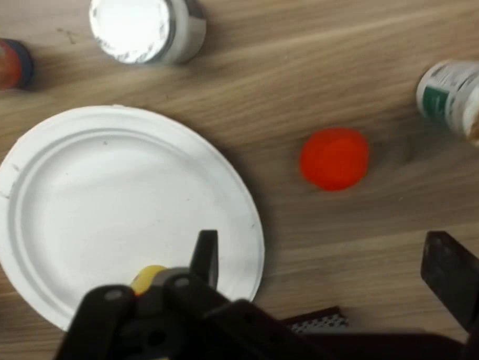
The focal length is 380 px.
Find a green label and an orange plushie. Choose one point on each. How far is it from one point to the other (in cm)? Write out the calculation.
Green label: at (435, 103), depth ≈ 23.1 cm
Orange plushie: at (334, 159), depth ≈ 24.1 cm
Difference across the image ≈ 6.7 cm
Depth difference = 24.1 − 23.1 = 1.0 cm
Total distance = √(difference across the image² + depth difference²) = √(6.7² + 1.0²) = 6.8 cm
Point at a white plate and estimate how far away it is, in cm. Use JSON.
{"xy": [122, 210], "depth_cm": 31.3}
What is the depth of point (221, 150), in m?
0.289
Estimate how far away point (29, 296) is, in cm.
32.8
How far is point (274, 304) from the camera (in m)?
0.337
